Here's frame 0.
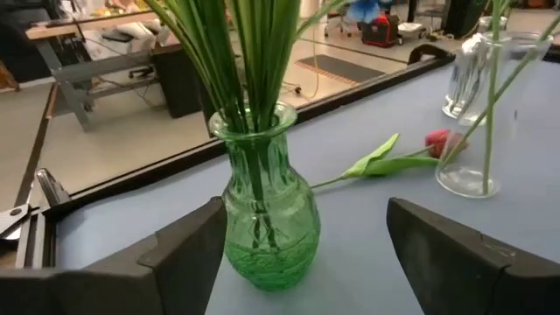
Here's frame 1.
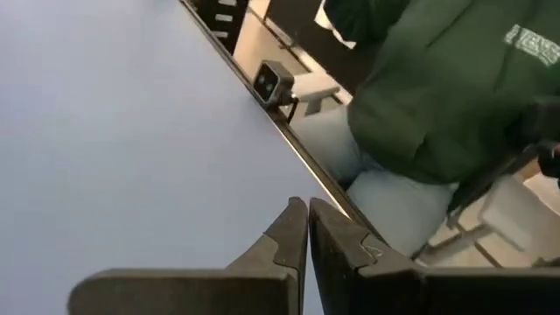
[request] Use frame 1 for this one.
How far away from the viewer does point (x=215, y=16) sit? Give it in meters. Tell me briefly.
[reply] The depth at point (x=215, y=16) is 0.8 meters.
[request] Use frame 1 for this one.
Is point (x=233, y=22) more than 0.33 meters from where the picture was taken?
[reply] yes
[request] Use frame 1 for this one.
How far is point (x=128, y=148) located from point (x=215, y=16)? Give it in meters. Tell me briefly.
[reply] As the crow flies, point (x=128, y=148) to point (x=215, y=16) is 0.6 meters.
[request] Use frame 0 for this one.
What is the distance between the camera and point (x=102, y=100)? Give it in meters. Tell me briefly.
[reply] The distance between the lens and point (x=102, y=100) is 3.0 meters.
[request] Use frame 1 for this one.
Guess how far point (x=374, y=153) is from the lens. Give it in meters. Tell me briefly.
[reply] Point (x=374, y=153) appears at a camera distance of 0.7 meters.
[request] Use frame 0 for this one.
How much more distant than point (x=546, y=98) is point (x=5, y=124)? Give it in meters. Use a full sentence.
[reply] With point (x=546, y=98) set to zero depth, point (x=5, y=124) sits at 2.4 meters.
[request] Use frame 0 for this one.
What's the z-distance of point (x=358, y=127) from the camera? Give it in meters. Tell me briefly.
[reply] Point (x=358, y=127) sits 0.4 meters from the camera.
